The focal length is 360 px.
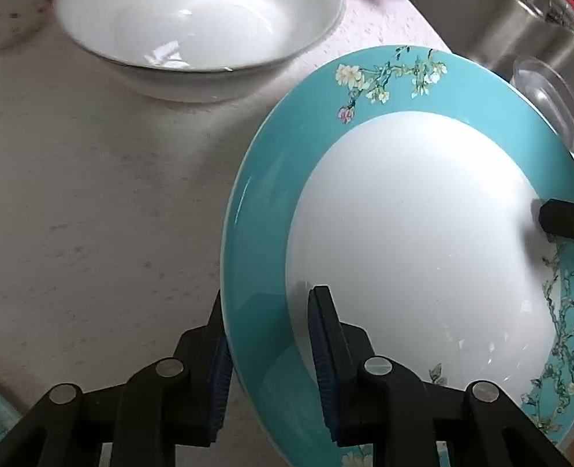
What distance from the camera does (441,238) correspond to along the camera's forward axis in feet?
0.490

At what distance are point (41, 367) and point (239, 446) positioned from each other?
8.5cm

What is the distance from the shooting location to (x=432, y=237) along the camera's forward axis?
0.148 m

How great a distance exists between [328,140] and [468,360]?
0.113 m

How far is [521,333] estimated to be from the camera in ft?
0.468

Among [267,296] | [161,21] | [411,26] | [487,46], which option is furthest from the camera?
[487,46]

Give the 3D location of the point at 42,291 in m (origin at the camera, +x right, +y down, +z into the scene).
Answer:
(-0.100, 0.025, 0.122)

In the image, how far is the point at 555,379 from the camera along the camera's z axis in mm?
129

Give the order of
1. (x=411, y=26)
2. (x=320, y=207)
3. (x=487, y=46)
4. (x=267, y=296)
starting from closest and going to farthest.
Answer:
(x=267, y=296), (x=320, y=207), (x=411, y=26), (x=487, y=46)

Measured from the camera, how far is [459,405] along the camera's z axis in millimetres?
68

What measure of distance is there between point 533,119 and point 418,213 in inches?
3.70

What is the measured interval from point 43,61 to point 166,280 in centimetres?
14.9

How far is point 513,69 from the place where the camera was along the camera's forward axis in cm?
59.4

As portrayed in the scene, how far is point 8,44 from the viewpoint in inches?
6.21

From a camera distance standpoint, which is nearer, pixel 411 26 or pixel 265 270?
pixel 265 270

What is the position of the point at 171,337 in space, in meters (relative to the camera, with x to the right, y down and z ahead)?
(-0.044, 0.041, 0.131)

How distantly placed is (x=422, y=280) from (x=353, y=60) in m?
0.094

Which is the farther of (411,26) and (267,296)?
(411,26)

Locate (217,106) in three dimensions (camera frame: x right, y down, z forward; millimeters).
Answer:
(-35, -64, 172)

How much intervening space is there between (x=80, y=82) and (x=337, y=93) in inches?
5.27

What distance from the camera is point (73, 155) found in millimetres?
143

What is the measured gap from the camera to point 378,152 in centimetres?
14.4

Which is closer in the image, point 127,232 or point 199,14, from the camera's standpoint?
point 127,232
